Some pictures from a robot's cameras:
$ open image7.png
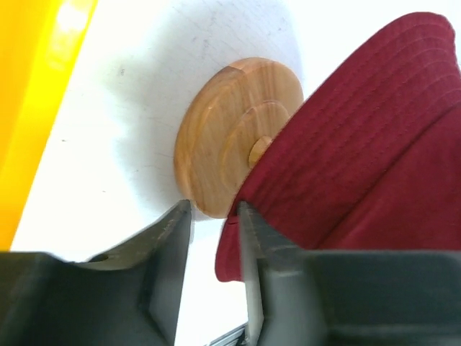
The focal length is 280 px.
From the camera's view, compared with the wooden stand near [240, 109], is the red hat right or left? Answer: right
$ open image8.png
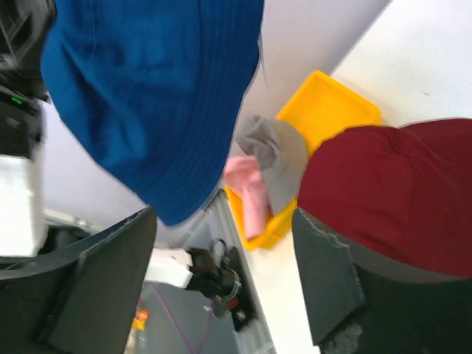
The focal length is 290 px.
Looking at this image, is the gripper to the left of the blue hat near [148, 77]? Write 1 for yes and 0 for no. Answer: 0
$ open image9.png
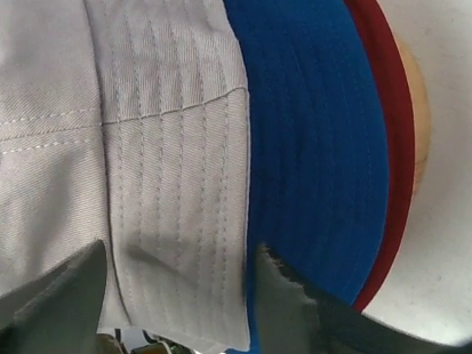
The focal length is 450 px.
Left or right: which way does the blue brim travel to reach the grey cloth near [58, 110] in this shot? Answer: left
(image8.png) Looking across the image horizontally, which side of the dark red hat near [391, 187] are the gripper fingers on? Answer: left
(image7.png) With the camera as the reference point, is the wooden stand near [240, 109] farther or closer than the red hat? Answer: farther
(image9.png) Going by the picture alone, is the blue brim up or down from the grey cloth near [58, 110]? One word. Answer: down
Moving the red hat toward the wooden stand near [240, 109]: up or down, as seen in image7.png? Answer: up
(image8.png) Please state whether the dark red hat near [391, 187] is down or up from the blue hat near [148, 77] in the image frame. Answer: down
